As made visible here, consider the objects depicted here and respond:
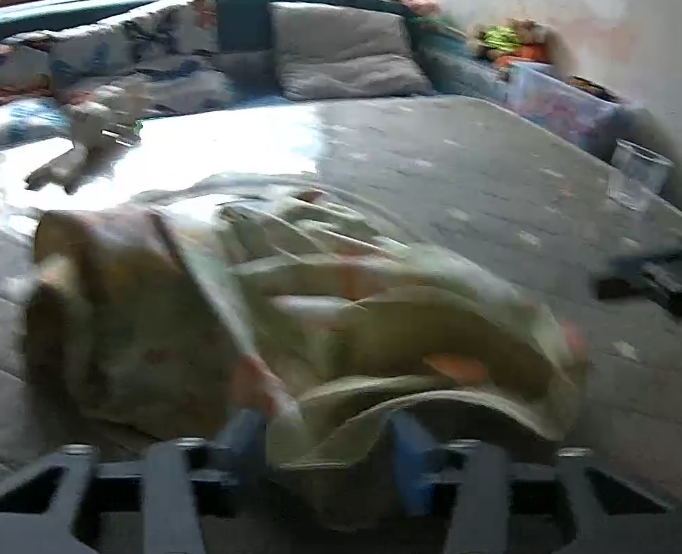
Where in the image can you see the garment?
(297, 309)

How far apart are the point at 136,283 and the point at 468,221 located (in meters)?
0.329

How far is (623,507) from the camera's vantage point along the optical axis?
7.6 cm

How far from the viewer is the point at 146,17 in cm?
146.2

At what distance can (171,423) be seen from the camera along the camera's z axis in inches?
8.49

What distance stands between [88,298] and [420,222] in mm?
303

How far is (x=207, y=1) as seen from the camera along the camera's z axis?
1.596 m

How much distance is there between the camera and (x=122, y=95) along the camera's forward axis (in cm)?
52.7

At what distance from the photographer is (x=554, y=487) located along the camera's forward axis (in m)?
0.084

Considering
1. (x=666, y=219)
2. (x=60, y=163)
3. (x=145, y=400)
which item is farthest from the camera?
(x=666, y=219)

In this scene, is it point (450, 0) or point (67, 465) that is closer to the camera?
point (67, 465)

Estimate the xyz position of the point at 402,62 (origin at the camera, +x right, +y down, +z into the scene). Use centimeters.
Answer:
(25.5, -87.7, 194.0)

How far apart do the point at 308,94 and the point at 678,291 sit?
1725 mm

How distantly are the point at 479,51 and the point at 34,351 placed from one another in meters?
2.072

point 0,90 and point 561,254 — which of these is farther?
point 0,90

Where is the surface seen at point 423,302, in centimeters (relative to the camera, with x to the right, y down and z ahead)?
(3.3, 1.0, 20.3)

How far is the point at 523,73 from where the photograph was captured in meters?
1.656

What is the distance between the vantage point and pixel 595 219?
521mm
